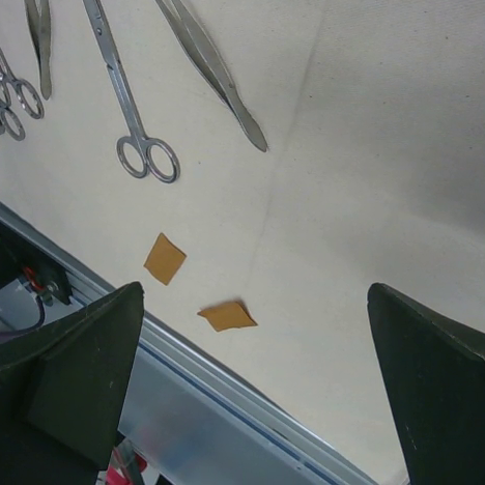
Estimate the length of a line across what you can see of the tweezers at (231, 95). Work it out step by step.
Real span ≈ 7.3 cm
Endpoints: (174, 10), (267, 149)
Apparent span = √((267 − 174)² + (149 − 10)²) = 167 px
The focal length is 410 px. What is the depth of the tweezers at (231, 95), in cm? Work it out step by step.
Distance = focal length × real span ÷ apparent span = 410 × 7.3 ÷ 167 = 17.9 cm
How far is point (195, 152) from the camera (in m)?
0.226
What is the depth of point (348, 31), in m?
0.143
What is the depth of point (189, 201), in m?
0.254
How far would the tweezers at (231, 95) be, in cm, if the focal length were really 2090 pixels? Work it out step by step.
Distance = focal length × real span ÷ apparent span = 2090 × 7.3 ÷ 167 = 91.4 cm
